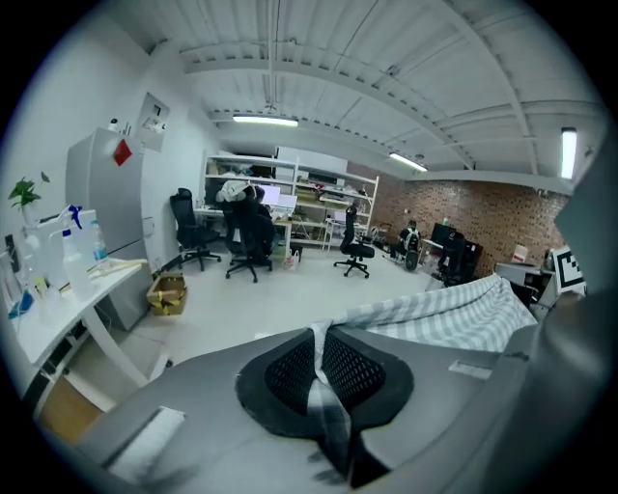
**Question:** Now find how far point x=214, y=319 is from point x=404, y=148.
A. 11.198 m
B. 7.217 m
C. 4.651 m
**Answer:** C.

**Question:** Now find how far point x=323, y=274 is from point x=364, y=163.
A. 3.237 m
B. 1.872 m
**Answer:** A.

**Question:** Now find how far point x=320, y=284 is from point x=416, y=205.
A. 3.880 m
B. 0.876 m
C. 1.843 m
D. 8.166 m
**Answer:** A.

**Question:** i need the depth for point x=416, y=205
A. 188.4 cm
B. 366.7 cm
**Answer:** B.

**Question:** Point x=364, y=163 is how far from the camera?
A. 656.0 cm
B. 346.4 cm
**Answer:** B.

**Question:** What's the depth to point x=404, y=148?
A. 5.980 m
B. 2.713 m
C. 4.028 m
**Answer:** B.

